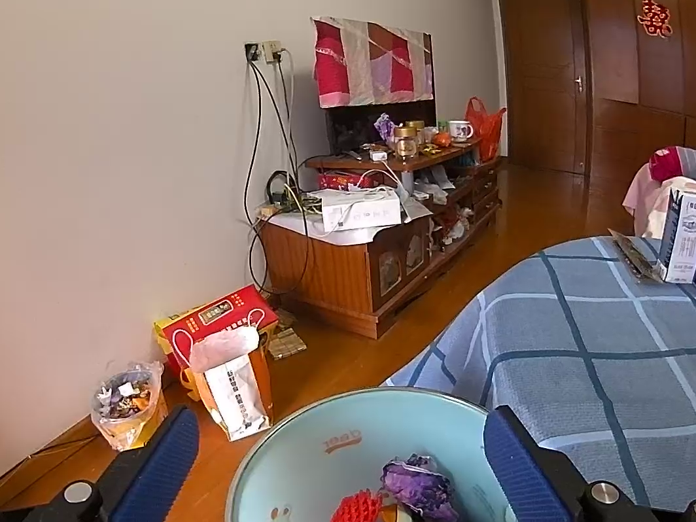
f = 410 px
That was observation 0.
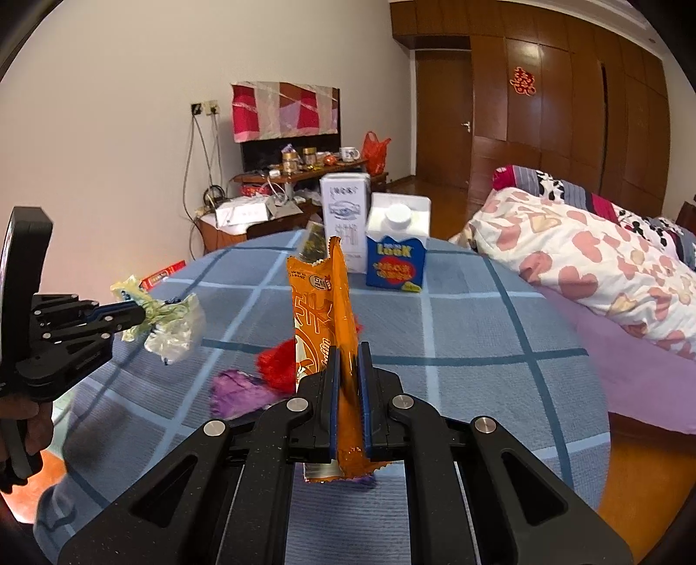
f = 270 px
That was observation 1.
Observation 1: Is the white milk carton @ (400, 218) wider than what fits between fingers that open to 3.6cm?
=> yes
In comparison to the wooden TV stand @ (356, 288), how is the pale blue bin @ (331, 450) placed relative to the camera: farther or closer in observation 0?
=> closer
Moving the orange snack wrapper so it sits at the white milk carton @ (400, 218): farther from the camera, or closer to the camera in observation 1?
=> farther
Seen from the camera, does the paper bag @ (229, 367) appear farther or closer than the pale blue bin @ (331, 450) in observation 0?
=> farther
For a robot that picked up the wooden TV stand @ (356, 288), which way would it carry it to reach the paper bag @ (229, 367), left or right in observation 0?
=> left
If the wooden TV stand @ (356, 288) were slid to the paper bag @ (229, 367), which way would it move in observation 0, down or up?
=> down
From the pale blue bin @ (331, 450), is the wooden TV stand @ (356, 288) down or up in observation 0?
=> up
